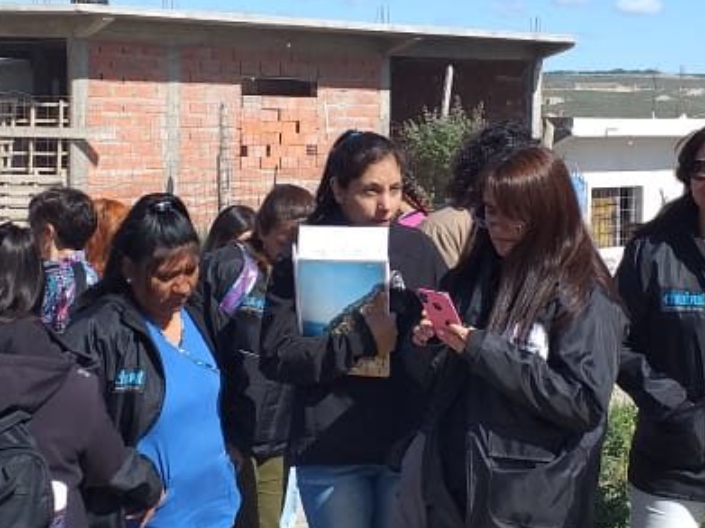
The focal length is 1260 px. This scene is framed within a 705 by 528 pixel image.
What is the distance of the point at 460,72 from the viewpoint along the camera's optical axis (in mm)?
21581

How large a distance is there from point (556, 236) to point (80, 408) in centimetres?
125

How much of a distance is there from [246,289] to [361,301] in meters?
0.85

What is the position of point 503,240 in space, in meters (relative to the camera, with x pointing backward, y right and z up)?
(-3.25, 0.39, 0.06)

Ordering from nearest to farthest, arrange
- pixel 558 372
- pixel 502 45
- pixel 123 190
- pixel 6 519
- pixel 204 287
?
pixel 6 519
pixel 558 372
pixel 204 287
pixel 123 190
pixel 502 45

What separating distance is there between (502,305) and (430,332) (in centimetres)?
20

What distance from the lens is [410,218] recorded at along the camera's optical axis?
13.9ft

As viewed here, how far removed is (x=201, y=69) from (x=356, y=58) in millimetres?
2530

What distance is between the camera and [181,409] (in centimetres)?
349

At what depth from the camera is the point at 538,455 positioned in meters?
3.16

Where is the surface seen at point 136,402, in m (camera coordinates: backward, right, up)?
(-3.37, -0.57, -0.36)

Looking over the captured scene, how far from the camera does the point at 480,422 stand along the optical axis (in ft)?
10.5

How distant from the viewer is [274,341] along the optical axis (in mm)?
3493

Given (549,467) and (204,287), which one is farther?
(204,287)

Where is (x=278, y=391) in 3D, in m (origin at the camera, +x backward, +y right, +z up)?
(-4.04, -0.23, -0.40)

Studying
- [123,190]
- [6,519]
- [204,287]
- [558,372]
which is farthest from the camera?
[123,190]

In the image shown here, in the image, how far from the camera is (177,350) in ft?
11.5

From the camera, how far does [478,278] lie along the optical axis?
11.2ft

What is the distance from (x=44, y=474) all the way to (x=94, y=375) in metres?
0.41

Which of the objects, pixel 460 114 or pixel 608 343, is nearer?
pixel 608 343

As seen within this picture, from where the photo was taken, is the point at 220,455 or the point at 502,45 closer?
the point at 220,455

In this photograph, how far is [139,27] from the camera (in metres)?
17.1

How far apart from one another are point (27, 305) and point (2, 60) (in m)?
19.5
